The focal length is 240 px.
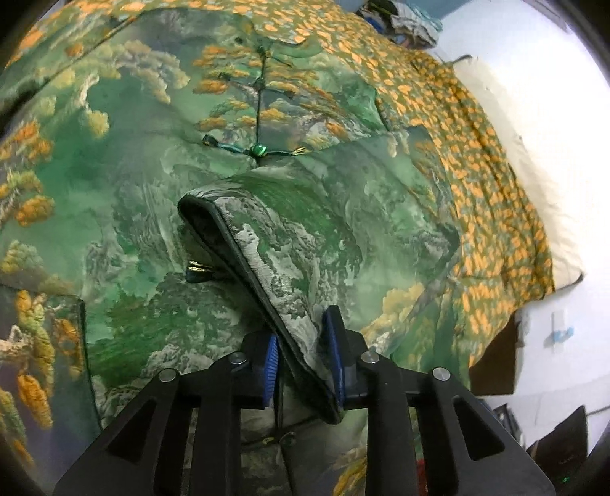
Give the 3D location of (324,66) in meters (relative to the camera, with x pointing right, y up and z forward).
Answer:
(0.032, 0.274, 0.264)

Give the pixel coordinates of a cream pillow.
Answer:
(559, 253)

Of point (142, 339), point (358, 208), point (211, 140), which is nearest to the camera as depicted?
point (142, 339)

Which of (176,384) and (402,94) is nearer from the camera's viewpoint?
(176,384)

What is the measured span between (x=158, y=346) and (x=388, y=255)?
157 millimetres

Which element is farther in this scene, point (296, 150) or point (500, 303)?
point (500, 303)

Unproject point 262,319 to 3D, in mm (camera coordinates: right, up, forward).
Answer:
(-21, -35, 122)

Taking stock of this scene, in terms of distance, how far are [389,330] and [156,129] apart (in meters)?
0.213

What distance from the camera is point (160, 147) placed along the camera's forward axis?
0.399 ft

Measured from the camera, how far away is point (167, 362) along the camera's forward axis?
8.9 cm

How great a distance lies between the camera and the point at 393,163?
21.3cm

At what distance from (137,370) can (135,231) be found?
0.070 meters

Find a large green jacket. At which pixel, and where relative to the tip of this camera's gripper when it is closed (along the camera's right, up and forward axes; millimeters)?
[144,160], offset (-96, 92, -17)

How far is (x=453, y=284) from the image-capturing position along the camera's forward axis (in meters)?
0.263

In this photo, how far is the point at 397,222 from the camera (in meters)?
0.184

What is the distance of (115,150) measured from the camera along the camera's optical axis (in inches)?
4.14

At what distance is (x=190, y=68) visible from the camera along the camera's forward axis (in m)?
0.153

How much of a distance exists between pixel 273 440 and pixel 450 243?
23.5 cm

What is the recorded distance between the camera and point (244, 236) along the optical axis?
0.314 ft
